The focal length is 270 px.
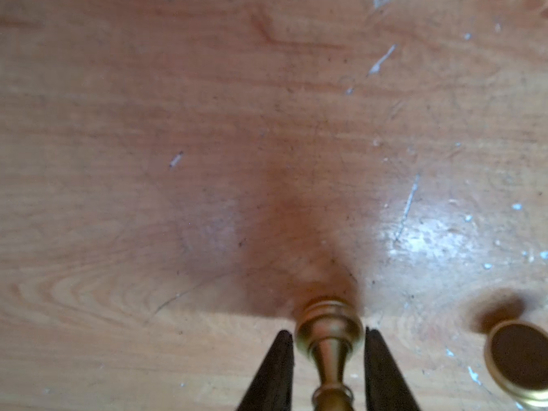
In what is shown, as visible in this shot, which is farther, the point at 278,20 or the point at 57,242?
the point at 57,242

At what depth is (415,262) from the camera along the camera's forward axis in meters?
0.09

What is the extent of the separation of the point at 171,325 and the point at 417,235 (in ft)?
0.32

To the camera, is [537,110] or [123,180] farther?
[123,180]

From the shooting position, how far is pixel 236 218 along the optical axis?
95 millimetres

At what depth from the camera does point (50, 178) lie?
3.89 inches

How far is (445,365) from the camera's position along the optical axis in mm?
109

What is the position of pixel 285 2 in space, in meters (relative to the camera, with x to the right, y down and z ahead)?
(0.003, -0.049, 0.069)

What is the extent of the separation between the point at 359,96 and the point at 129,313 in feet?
0.36

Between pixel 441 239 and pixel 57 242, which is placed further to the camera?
pixel 57 242

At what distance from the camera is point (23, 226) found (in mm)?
108

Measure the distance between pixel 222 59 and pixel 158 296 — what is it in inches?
3.23

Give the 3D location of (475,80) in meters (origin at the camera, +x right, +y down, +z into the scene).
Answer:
(0.057, -0.033, 0.067)

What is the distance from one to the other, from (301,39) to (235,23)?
0.02m

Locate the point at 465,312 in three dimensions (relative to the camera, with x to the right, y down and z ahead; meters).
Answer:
(0.074, 0.039, 0.098)

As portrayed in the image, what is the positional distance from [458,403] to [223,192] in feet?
0.44

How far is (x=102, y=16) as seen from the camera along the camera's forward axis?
0.08m

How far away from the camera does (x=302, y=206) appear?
9.0cm

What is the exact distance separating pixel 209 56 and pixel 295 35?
0.079ft

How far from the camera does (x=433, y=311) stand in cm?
9.9

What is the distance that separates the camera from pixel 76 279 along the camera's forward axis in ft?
0.37
